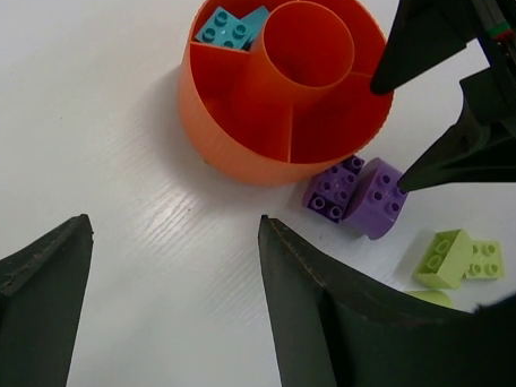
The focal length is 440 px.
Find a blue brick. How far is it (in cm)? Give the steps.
Pixel: (223, 31)
Opposite edges: (207, 22), (243, 47)
Span in pixels = sqrt((243 - 207)^2 + (47 - 22)^2) = 44 px
Actual span ≈ 3.0 cm
Depth = focal length * actual span / span in pixels = 440 * 3.0 / 44 = 30.0 cm
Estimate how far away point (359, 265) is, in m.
0.372
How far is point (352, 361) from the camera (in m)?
0.066
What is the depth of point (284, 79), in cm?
27.0
